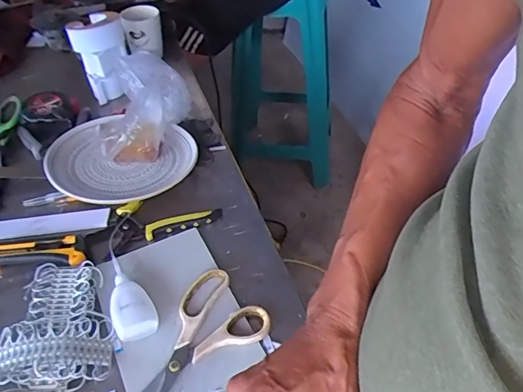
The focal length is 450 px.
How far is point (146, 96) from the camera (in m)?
0.651
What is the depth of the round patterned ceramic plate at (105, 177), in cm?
66.2
